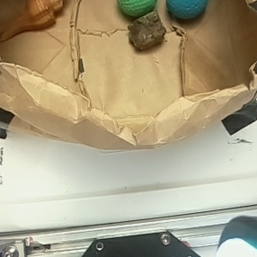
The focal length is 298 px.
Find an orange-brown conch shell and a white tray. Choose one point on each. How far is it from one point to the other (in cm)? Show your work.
Orange-brown conch shell: pixel (38, 8), depth ≈ 28.0 cm
White tray: pixel (121, 181), depth ≈ 29.9 cm
Offset in the image plane ≈ 18.6 cm
Depth offset = 29.9 - 28.0 = 1.9 cm
Distance = sqrt(offset in the image plane^2 + depth offset^2) = sqrt(18.6^2 + 1.9^2) = 18.7 cm
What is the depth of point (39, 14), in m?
0.284
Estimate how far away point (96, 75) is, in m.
0.300
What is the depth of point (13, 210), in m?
0.300
